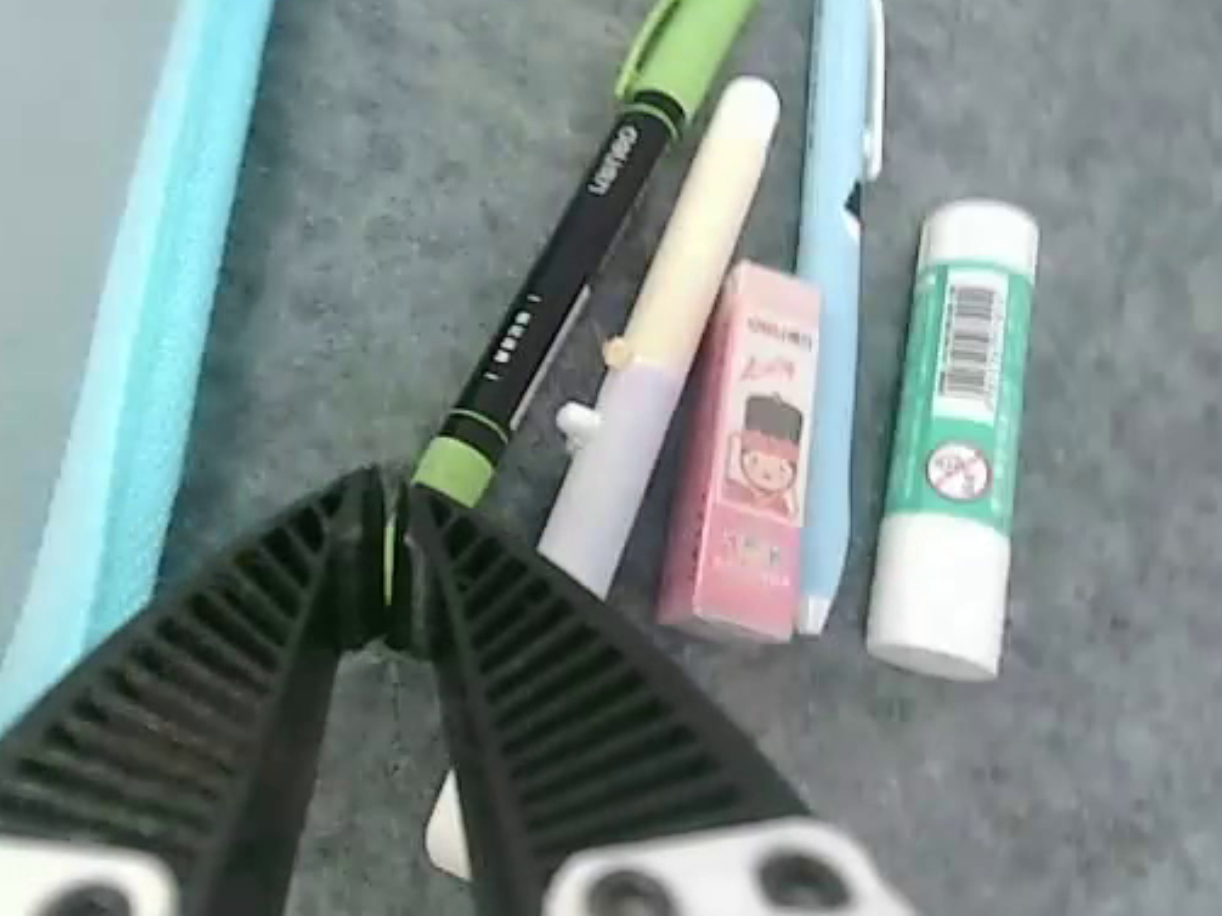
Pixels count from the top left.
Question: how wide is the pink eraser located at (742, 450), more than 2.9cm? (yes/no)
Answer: No.

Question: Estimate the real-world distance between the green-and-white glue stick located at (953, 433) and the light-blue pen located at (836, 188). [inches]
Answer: 2

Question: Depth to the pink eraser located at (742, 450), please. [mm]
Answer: 171

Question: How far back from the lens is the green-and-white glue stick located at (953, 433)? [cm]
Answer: 18

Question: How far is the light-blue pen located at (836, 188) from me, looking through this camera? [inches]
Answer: 8

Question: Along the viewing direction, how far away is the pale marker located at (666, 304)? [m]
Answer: 0.18

